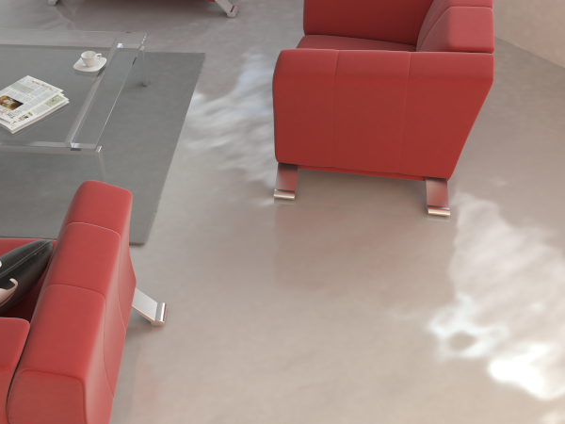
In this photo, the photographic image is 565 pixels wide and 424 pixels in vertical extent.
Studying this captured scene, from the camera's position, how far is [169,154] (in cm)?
421

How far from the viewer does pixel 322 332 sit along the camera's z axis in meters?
3.31

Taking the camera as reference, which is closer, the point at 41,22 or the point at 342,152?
the point at 342,152

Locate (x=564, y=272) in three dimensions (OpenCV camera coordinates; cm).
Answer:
(118, 25, 356)

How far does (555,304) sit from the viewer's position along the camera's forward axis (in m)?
3.42

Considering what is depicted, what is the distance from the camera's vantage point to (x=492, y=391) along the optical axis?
309 cm

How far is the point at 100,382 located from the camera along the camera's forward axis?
8.84 ft

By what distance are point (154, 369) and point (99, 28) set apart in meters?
2.81

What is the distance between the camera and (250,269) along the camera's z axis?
358 cm

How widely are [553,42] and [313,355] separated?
8.56 feet

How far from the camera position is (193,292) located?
3478 mm

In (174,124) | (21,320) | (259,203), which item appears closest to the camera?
(21,320)

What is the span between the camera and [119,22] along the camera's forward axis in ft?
17.4

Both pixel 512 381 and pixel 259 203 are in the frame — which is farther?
pixel 259 203

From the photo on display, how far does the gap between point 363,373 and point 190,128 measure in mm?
1799

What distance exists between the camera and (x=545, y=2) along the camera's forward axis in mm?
4724

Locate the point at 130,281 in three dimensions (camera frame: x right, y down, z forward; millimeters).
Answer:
(-591, 269, 3226)

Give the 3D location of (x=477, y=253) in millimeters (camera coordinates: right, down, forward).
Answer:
(842, 180, 3646)

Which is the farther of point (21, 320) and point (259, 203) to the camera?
point (259, 203)

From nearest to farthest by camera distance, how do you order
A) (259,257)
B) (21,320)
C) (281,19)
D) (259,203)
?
(21,320)
(259,257)
(259,203)
(281,19)

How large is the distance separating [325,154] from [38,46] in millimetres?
1771

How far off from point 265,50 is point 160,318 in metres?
2.22

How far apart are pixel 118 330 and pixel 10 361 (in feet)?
2.45
